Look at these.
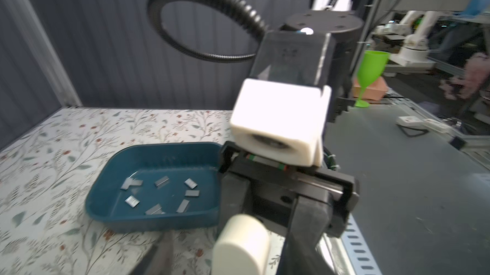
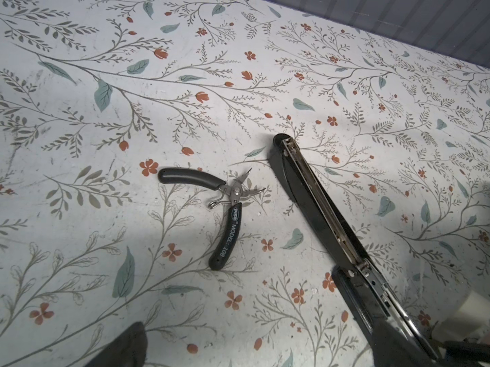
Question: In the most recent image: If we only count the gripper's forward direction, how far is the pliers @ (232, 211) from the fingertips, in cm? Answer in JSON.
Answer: {"value_cm": 12.0}

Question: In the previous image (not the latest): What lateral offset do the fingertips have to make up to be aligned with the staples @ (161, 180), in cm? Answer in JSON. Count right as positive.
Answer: {"right_cm": -14.8}

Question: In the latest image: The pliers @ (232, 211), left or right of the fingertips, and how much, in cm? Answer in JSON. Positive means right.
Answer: {"right_cm": -2.1}

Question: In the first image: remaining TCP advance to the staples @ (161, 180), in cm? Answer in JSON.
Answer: {"value_cm": 25.7}

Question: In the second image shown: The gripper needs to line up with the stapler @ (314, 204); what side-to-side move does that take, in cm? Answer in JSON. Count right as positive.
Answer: {"right_cm": 5.5}

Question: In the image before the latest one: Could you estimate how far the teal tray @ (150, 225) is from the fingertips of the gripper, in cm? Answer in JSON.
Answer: {"value_cm": 25.9}

